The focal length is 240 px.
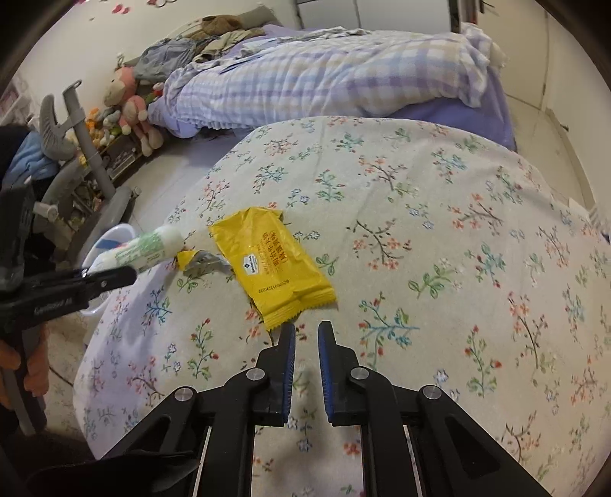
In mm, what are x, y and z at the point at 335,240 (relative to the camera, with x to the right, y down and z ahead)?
(24, -25, 201)

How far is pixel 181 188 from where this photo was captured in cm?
92.3

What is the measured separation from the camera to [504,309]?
137mm

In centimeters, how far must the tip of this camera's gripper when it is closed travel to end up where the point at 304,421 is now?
6.4

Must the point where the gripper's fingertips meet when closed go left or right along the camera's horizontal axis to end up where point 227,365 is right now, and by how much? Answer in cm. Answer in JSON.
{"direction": "left", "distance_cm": 6.2}

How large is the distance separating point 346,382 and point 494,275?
6.54 inches

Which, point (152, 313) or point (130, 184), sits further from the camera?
point (130, 184)

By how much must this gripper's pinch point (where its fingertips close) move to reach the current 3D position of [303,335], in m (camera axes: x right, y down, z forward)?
(-0.004, 0.011, 0.035)

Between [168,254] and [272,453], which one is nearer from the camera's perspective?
[272,453]

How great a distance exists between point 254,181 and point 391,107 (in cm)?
23.4

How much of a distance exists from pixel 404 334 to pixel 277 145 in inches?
11.54

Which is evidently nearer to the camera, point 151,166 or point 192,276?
point 192,276

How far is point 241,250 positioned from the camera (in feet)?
0.665

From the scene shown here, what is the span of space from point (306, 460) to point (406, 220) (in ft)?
0.680

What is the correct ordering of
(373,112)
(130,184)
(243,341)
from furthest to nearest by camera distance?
(130,184), (373,112), (243,341)

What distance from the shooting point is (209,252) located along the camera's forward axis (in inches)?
8.83

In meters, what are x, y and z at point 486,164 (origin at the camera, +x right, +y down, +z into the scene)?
(0.207, -0.121, 0.193)

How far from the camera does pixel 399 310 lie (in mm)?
159

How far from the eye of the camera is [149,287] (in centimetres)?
22.5

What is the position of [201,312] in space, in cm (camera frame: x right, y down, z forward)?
(-9.4, 3.8, 19.3)

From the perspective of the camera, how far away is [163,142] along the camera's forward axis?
1.239 metres

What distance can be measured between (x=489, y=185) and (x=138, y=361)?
40.9cm

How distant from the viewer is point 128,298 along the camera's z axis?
0.746 ft

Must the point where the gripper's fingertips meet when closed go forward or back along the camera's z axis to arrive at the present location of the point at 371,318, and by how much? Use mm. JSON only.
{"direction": "forward", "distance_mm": 32}

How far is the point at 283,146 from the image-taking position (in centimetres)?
30.0

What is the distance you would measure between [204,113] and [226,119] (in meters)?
0.160

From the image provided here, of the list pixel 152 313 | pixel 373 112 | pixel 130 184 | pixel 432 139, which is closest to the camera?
pixel 152 313
